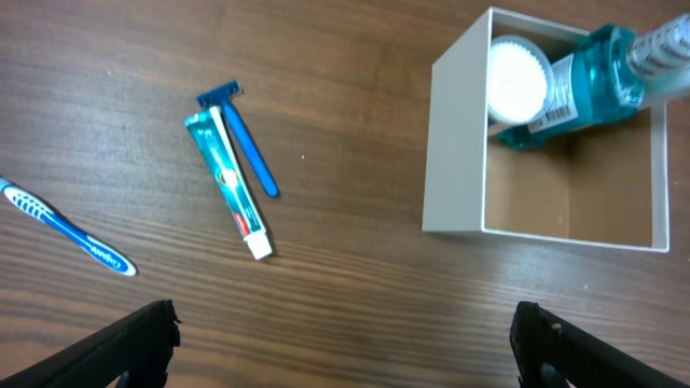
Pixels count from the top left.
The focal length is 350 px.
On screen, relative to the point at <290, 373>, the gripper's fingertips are higher.
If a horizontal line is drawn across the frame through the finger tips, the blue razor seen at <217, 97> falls above it.
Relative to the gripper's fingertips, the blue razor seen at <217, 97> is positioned 11.8 centimetres to the left, 1.1 centimetres up and 25.9 centimetres forward.
